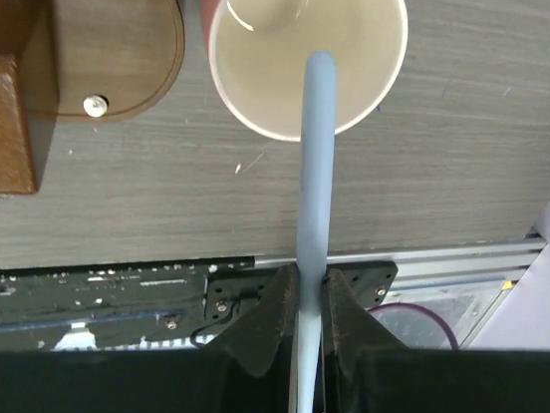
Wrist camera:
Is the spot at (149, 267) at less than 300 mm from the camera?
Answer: Nope
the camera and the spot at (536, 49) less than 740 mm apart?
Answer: Yep
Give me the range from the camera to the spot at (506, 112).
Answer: 353 mm
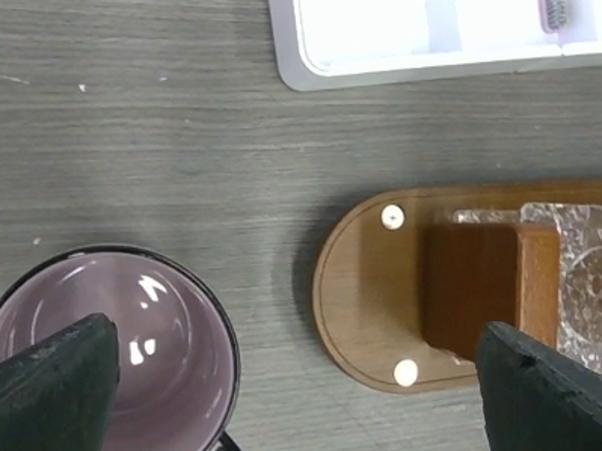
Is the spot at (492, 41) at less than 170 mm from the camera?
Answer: Nope
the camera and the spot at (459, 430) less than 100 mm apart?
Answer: Nope
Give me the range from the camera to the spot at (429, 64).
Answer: 302 mm
